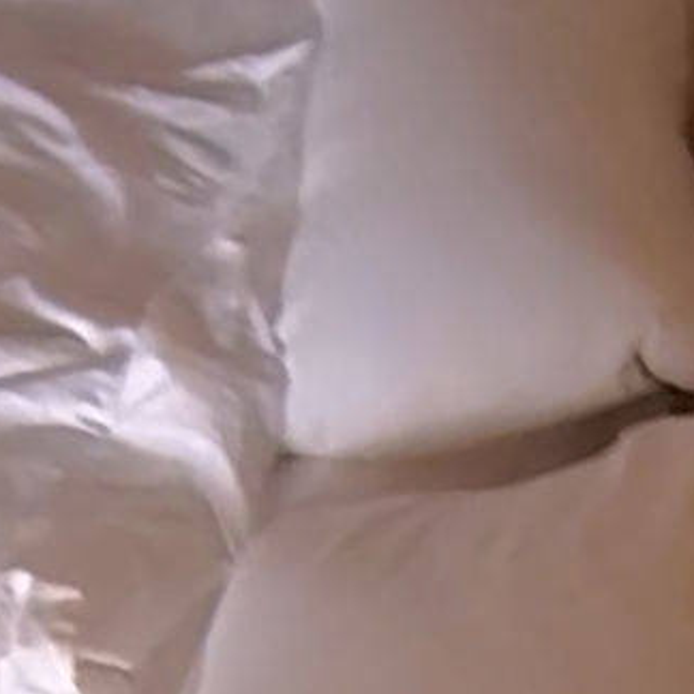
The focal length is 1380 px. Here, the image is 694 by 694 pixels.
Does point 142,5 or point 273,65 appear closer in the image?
point 273,65

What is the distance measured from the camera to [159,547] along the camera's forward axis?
3.456 ft

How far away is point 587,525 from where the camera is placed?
2.931 ft

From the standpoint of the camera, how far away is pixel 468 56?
123.2 centimetres

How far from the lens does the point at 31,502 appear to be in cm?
105.8

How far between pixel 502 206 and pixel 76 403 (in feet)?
1.250

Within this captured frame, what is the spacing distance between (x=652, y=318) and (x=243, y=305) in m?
0.333

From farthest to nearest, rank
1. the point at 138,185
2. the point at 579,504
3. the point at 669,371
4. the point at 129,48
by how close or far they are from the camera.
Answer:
the point at 129,48 > the point at 138,185 > the point at 669,371 > the point at 579,504

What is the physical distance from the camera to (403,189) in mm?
1150

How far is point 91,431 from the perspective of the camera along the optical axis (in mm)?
1135

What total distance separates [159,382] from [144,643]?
0.205 meters

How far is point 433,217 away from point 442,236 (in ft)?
0.065

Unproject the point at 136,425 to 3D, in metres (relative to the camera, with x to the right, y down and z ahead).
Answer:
(-0.167, 0.062, 1.128)

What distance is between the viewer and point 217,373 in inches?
43.06

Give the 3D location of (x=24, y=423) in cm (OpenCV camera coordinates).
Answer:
(-25.4, 6.0, 113.0)

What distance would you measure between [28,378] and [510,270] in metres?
0.397

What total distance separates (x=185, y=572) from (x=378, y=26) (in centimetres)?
53.9

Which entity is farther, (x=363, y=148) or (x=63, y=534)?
(x=363, y=148)

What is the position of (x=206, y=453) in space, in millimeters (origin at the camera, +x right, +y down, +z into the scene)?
(-109, 83, 1099)

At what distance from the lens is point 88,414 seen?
1138 millimetres

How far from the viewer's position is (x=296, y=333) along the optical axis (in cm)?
112.6

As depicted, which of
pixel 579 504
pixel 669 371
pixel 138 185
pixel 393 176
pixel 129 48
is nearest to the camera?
pixel 579 504

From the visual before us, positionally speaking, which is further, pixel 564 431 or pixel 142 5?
pixel 142 5
